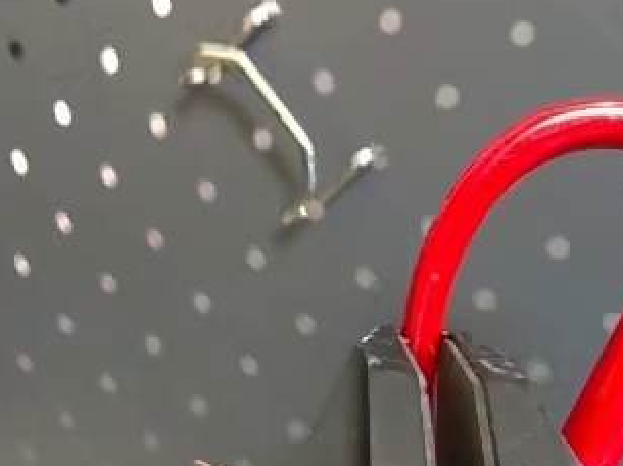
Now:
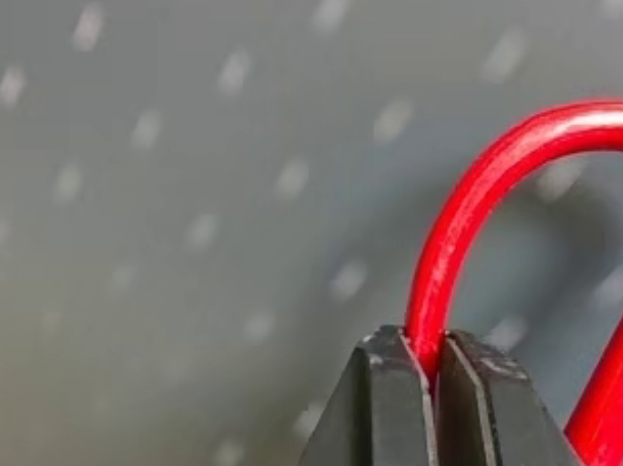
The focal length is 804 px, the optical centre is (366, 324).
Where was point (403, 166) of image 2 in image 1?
hidden
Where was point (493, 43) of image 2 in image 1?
hidden
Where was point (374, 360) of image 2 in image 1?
on the gripper
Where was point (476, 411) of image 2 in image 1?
on the gripper
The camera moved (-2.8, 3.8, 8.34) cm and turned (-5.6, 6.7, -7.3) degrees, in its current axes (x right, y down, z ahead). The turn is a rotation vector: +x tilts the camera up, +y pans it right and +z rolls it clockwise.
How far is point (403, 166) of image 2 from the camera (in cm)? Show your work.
Match in image 1: hidden, so can't triangulate
Estimated depth: about 15.6 cm
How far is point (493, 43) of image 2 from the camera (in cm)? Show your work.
Match in image 1: hidden, so can't triangulate
Estimated depth: about 14.3 cm
